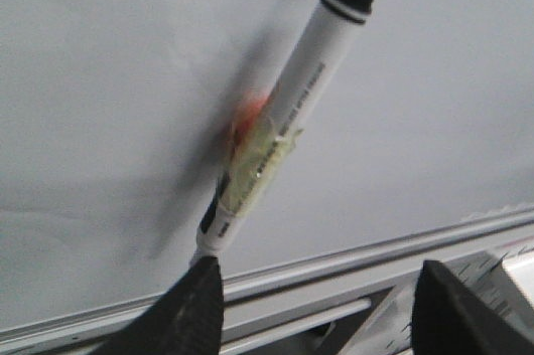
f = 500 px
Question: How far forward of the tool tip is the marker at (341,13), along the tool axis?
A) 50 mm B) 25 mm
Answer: A) 50 mm

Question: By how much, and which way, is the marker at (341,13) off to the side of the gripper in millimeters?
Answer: Right 6 mm.

